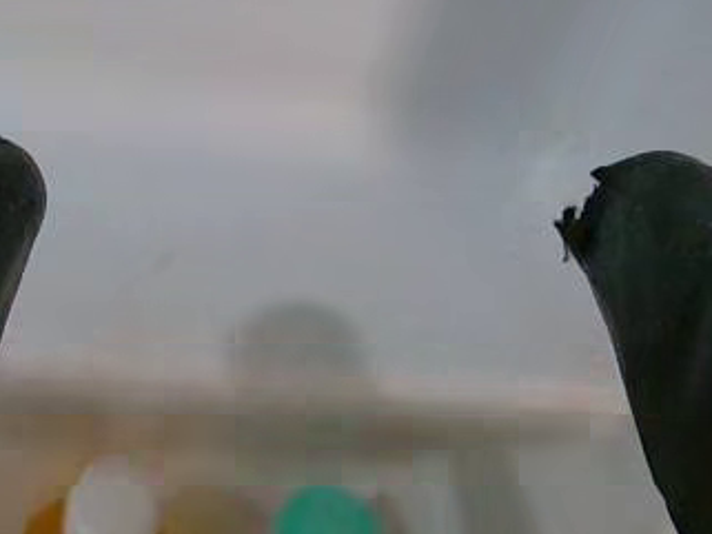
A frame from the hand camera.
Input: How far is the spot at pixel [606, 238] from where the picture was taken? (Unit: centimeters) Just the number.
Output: 9.7
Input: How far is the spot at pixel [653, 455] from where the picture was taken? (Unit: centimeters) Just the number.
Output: 9.3
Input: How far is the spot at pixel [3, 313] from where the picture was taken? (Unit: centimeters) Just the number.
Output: 8.8
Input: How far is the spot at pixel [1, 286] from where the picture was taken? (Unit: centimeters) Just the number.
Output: 8.6
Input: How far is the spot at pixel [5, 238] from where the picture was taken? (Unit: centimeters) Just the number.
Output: 8.7
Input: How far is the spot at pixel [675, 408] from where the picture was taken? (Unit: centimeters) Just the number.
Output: 8.8
